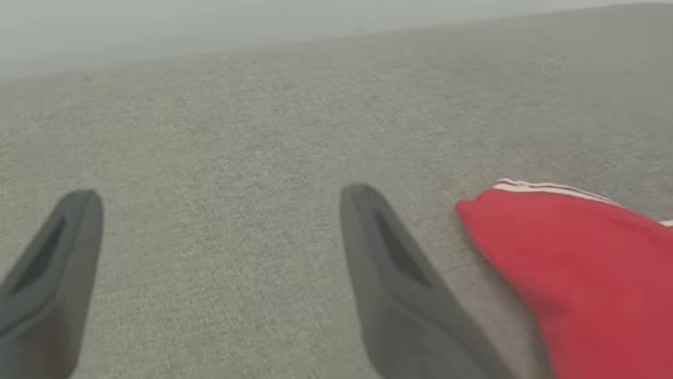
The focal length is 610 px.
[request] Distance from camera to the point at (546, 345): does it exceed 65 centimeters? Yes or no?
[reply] no
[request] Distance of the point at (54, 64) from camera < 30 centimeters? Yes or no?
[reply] no
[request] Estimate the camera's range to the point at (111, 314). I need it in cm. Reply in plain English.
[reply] The point at (111, 314) appears at a camera distance of 25.4 centimeters.
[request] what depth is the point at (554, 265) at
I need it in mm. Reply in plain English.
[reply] The range from the camera to the point at (554, 265) is 276 millimeters.
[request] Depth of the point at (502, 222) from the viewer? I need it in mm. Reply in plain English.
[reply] The point at (502, 222) lies at roughly 301 millimeters from the camera.
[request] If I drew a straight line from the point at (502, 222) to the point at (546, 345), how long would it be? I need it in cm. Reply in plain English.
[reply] The point at (502, 222) and the point at (546, 345) are 6.2 centimeters apart.
